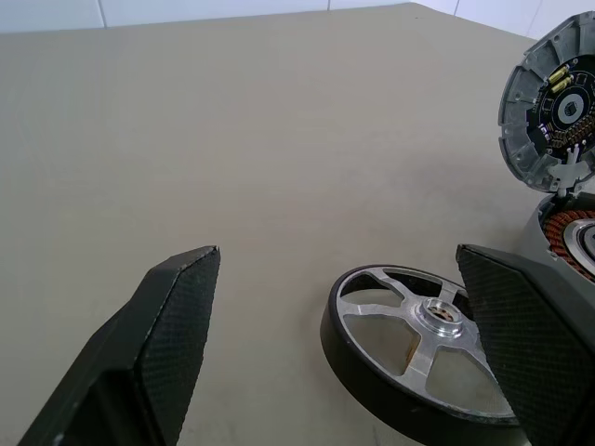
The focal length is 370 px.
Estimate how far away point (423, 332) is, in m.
0.127
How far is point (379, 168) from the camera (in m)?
0.267
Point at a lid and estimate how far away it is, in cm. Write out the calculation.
Location: (546, 118)
Edges: (546, 34), (546, 191)
Apparent span = 191 - 34 = 157 px
True span ≈ 7.8 cm
Depth = focal length · true span / apparent span = 370 · 7.8 / 157 = 18.4 cm
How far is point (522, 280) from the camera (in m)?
0.072
